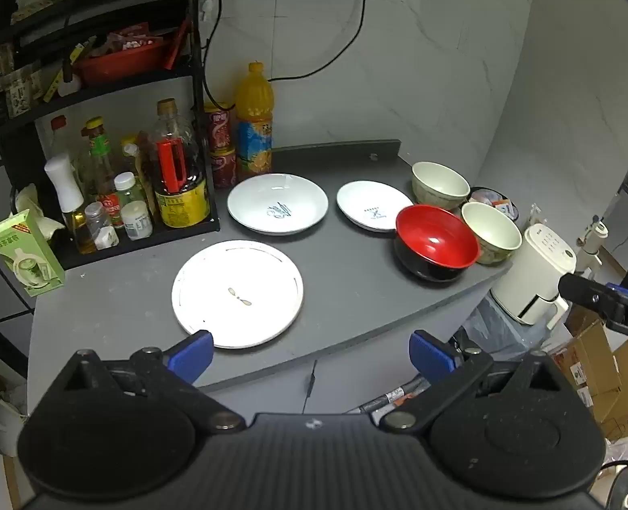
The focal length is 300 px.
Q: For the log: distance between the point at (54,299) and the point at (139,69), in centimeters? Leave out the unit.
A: 42.6
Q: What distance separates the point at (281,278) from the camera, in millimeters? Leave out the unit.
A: 468
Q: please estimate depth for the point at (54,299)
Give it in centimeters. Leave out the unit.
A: 39.6
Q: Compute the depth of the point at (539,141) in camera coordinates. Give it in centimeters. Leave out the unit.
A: 83.9
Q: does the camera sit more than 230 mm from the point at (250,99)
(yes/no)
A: Yes
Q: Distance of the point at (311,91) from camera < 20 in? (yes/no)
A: No
